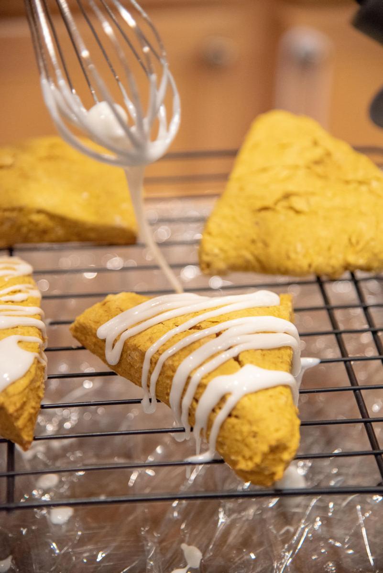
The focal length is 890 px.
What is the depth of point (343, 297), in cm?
44.4
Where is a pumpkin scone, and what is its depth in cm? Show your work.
Position in the image: (210, 369)
Edges: (103, 301), (297, 428)
Size in pixels = √((297 − 103)² + (428 − 301)²) = 232 px
Physical size ≈ 8.6 cm
Depth = focal length × physical size ÷ size in pixels = 890 × 8.6 ÷ 232 = 33.0 cm
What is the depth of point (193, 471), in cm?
35.3
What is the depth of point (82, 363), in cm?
40.4
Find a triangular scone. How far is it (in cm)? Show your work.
Position in the image: (251, 416)
Edges: (98, 303), (297, 446)
Size in pixels = √((297 − 98)² + (446 − 303)²) = 245 px
Physical size ≈ 8.6 cm
Depth = focal length × physical size ÷ size in pixels = 890 × 8.6 ÷ 245 = 31.2 cm
